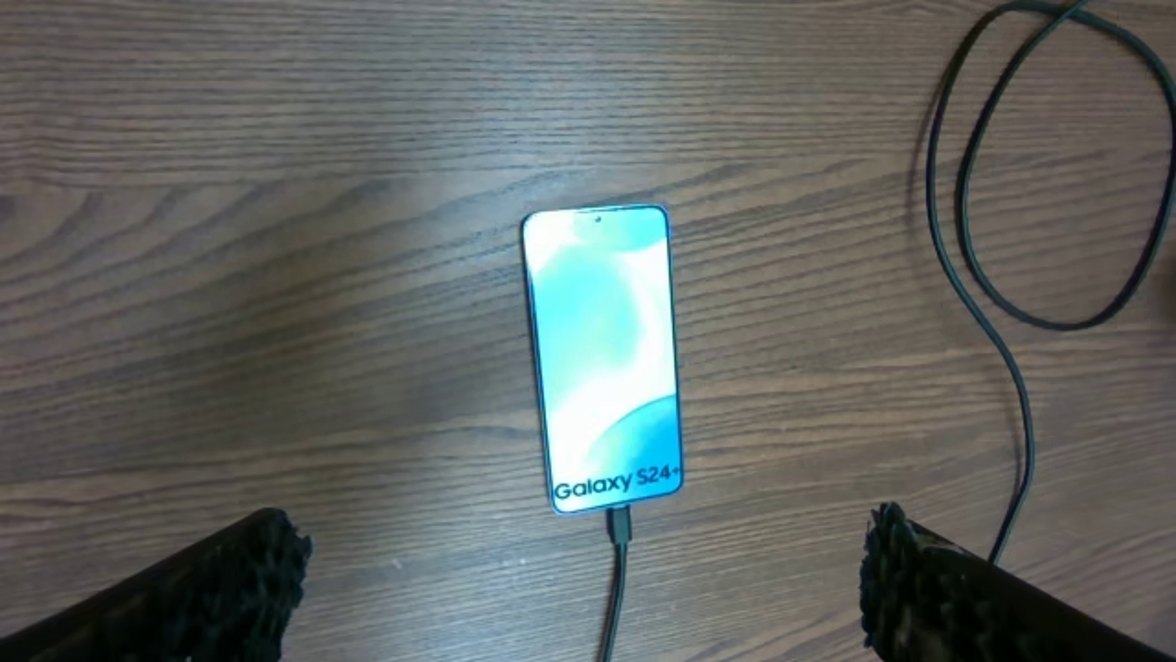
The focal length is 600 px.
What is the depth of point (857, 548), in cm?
38.3
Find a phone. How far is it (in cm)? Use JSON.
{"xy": [594, 249], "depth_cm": 30.0}
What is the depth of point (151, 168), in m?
0.255
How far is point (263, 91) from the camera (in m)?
0.261
